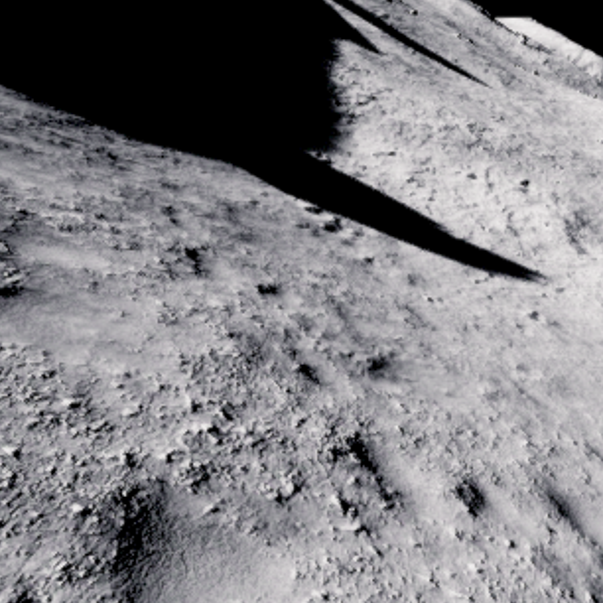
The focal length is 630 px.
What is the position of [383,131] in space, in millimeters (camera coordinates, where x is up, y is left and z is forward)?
(8004, -3920, 28942)

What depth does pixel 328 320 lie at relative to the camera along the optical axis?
27.8 ft

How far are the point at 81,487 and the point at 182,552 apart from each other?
0.64 metres

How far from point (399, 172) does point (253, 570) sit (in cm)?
2204

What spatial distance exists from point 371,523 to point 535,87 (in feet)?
245

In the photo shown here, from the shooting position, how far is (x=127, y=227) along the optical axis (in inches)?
331

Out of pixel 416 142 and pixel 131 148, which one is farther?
pixel 416 142

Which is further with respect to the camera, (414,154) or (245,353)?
(414,154)

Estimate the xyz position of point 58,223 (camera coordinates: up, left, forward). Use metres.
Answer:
(0.86, 2.52, 7.39)

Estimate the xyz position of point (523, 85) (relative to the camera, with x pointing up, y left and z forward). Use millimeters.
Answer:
(24407, -24945, 66681)

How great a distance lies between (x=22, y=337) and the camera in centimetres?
481

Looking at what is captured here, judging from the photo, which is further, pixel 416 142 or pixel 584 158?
pixel 584 158

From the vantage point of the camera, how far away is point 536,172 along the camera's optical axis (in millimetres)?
31473

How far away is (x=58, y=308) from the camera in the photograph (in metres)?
5.47

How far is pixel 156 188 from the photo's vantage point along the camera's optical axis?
11269 millimetres

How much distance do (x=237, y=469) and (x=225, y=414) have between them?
690 millimetres

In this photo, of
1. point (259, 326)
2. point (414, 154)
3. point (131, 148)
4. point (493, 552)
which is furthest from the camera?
point (414, 154)

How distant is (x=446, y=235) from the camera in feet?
62.8

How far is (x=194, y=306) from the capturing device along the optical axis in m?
6.83

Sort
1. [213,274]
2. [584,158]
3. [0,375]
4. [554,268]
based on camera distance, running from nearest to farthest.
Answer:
[0,375] → [213,274] → [554,268] → [584,158]

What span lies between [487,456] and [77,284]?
4222mm

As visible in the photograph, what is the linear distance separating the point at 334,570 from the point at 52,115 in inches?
435

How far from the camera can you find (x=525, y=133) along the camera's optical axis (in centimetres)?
4173
